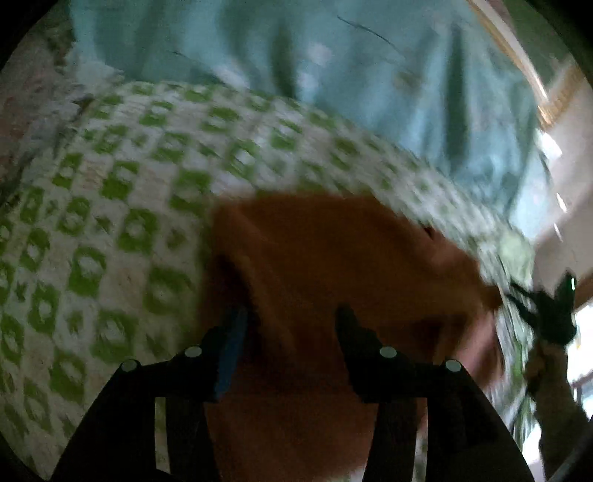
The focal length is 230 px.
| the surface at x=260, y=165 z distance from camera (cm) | 23 |
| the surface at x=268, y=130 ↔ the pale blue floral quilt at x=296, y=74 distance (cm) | 9 |
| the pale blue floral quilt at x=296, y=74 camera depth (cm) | 23 |
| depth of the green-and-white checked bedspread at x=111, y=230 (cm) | 16 |
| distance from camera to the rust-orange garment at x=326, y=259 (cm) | 21 |
